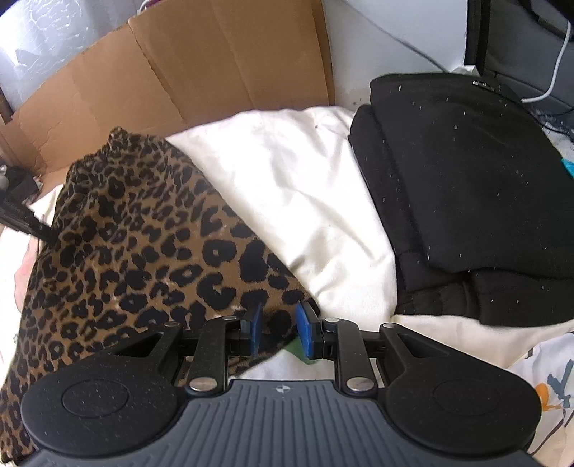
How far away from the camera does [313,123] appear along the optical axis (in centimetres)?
30.0

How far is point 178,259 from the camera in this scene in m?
0.220

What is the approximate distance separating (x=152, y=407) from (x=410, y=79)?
1.139ft

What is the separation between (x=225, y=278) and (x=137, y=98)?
0.377m

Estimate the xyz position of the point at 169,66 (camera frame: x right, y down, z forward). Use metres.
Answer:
(-0.175, -0.264, 0.300)

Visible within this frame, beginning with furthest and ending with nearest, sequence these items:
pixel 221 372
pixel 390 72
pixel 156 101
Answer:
pixel 156 101, pixel 390 72, pixel 221 372

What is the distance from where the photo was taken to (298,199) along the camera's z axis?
0.216 meters

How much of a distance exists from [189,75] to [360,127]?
26.3cm

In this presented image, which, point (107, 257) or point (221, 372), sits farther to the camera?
point (107, 257)

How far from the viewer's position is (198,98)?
352 mm

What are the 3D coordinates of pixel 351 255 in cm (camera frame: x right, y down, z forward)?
(4.1, 0.6, 17.6)

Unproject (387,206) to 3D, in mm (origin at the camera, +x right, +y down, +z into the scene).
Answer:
(71, -29, 184)

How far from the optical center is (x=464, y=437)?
3.5 centimetres

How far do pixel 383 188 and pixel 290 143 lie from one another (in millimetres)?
119

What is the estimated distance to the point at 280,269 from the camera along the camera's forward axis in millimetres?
182

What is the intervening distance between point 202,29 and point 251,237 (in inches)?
11.43

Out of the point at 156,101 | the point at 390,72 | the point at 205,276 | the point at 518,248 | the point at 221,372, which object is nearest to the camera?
the point at 221,372

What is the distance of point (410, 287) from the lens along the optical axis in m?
0.151

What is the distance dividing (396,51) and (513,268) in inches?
11.35

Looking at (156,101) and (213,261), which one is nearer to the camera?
(213,261)

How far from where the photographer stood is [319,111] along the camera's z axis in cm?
30.9

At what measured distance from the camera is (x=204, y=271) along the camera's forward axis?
20.6 centimetres

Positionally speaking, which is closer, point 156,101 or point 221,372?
point 221,372
